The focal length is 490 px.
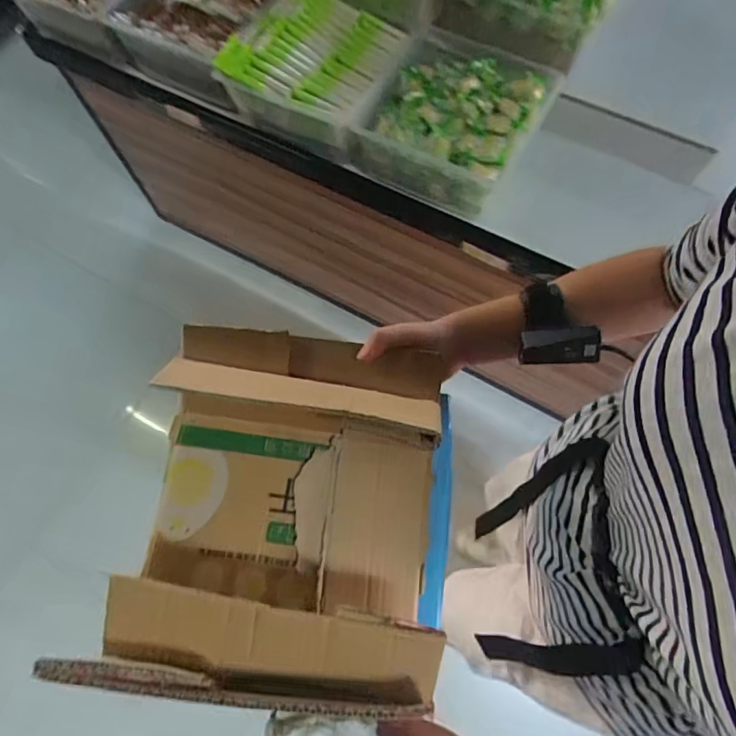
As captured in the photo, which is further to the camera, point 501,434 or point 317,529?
point 501,434

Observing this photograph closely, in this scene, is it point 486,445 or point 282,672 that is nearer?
point 282,672

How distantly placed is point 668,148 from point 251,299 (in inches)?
52.13

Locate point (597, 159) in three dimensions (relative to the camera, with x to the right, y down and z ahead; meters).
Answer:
(0.408, -0.372, 0.872)

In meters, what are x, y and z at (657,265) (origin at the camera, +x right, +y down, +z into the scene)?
(0.262, -0.092, 0.442)

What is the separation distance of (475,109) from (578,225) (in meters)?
0.29

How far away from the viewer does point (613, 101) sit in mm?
1212

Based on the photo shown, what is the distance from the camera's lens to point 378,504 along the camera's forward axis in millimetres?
447

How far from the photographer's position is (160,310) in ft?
6.46

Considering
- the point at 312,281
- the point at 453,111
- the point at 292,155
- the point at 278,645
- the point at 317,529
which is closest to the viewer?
the point at 278,645

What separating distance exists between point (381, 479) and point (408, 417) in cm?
7.3

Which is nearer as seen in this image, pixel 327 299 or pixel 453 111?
pixel 453 111

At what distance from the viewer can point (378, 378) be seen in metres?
0.46

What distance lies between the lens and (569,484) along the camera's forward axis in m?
0.47

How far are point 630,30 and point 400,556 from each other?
1159 mm

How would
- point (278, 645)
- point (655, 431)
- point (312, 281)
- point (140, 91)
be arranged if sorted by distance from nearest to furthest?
point (655, 431) → point (278, 645) → point (140, 91) → point (312, 281)

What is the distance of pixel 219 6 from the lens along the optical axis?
1.01 metres

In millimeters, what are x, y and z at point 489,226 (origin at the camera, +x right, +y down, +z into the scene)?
(224, -261, 904)

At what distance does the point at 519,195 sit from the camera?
2.856 feet

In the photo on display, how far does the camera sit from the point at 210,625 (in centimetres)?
32.9

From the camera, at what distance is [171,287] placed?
1861 mm

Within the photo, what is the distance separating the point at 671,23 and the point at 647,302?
1.01 m

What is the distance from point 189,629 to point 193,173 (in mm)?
1367
